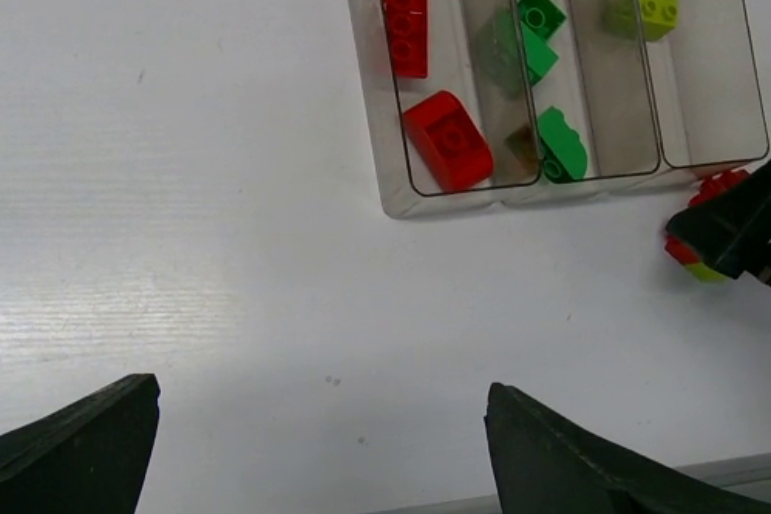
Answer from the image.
Which of the green lego at [544, 17] or the red lego at [455, 150] would a wiper moving upward from the image's bottom border reach sooner?

the red lego

Of the gripper's right or left sides in the wrist camera view, which one lacks the red lego at [455, 150]?

left

